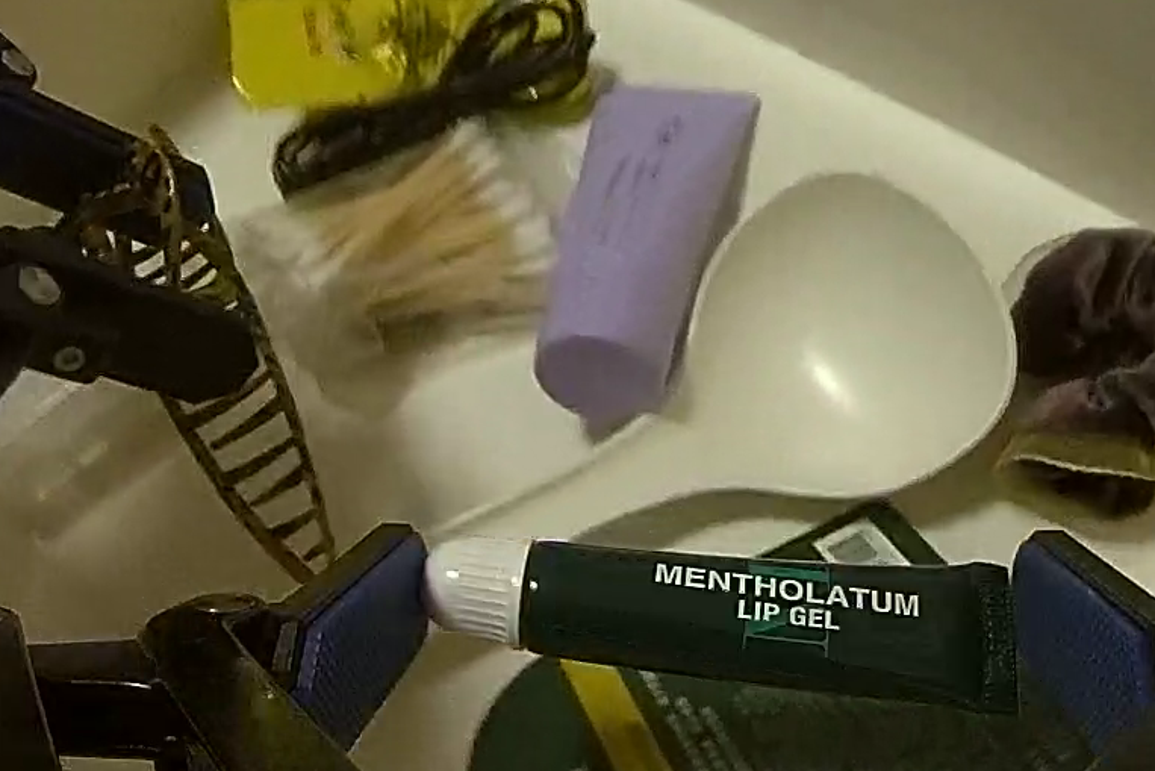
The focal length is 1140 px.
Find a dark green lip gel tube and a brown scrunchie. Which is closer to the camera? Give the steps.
Dark green lip gel tube: at (821, 626), depth ≈ 13.2 cm
Brown scrunchie: at (1142, 365), depth ≈ 22.2 cm
Compare the depths: 13.2 < 22.2
Closer: dark green lip gel tube
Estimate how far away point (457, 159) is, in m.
0.283
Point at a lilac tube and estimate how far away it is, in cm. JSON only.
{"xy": [645, 221], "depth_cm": 26.2}
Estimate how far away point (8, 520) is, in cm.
24.3
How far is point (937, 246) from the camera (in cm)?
24.0
